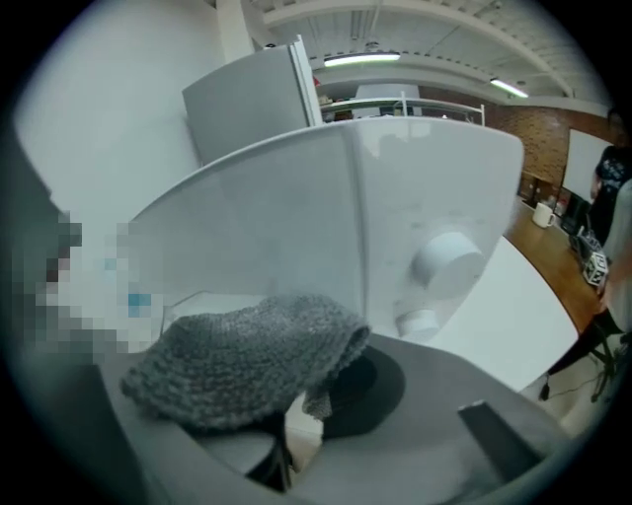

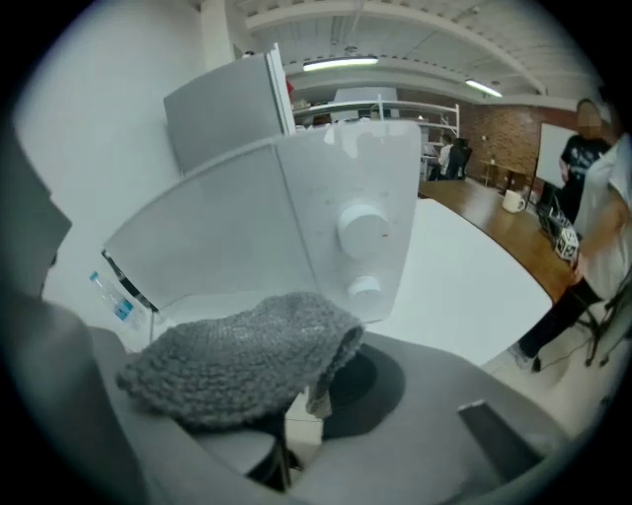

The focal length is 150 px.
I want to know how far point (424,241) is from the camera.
322 mm.
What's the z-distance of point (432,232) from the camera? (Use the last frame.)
346 mm.
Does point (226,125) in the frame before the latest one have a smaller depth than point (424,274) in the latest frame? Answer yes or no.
No.
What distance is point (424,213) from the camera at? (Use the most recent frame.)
441 mm.
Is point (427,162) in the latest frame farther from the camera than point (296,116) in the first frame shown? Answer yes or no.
Yes.
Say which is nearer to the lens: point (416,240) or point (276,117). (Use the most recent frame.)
Point (416,240).
